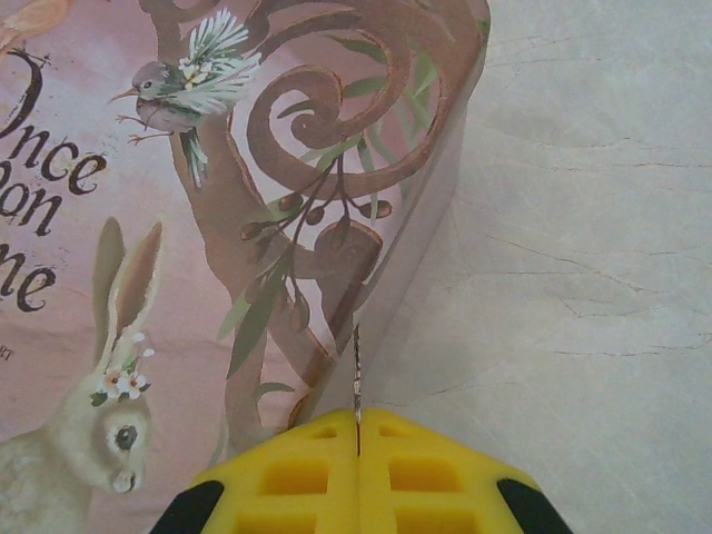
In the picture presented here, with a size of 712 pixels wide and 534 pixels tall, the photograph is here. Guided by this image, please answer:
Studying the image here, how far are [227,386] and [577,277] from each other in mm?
131

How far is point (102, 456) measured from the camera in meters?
0.088

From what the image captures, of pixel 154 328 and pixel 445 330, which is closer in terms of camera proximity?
pixel 154 328

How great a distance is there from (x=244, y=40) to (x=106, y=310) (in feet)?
0.229

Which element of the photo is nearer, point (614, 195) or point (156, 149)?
point (156, 149)

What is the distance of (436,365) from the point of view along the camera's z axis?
0.527 feet

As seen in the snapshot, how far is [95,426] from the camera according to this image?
3.51 inches

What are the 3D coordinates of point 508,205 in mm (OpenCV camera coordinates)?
(62, -25, 170)

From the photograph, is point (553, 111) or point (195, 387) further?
point (553, 111)

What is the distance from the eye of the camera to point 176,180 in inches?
3.85

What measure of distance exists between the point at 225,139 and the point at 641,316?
149 millimetres

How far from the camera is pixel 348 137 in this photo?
0.312 ft

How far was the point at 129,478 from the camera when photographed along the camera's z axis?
87 millimetres

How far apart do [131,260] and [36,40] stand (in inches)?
2.62

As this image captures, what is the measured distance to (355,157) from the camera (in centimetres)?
9.4

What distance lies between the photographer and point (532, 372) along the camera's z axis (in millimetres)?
155

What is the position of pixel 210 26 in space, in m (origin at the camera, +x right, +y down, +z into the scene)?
(-0.034, -0.059, 0.105)
